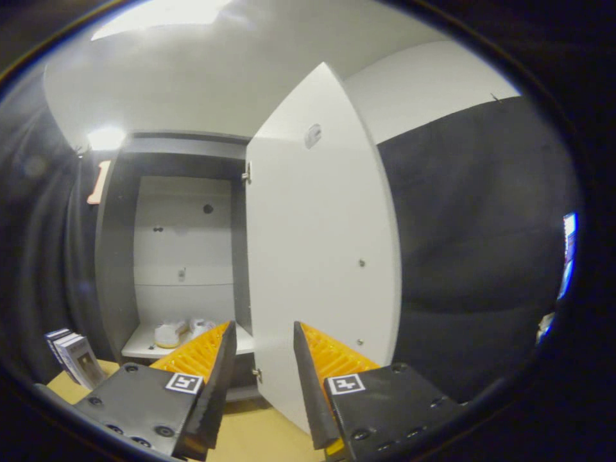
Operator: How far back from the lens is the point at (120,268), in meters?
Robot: 0.360m
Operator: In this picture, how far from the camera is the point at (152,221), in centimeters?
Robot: 56.6cm
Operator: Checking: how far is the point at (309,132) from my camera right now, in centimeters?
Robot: 28.0cm
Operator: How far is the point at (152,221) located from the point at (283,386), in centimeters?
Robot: 67.9cm
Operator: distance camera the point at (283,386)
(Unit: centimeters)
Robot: 30.0cm
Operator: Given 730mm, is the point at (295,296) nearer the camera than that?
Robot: yes
